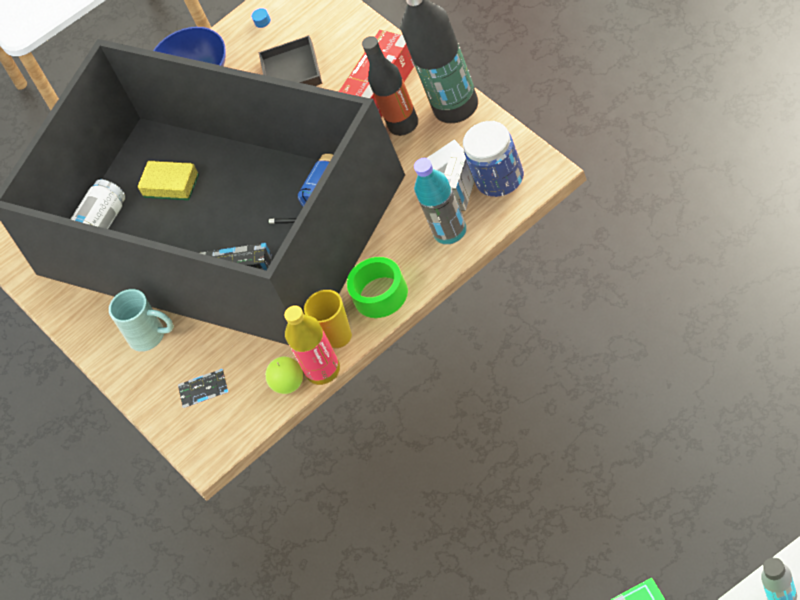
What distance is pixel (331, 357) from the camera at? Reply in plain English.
Somewhere near 13.2 ft.
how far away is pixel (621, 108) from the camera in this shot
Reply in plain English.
Roughly 16.6 ft.
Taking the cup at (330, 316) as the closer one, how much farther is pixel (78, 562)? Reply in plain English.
Pixel (78, 562) sits 2.2 ft further back.
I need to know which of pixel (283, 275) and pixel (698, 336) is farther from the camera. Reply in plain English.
Looks like pixel (698, 336).
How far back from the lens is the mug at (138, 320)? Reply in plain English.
The mug at (138, 320) sits about 13.6 ft away.
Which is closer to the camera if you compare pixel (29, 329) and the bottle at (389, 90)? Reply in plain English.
The bottle at (389, 90) is closer.
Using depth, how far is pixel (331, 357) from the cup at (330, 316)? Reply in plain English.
Just about 0.3 ft.
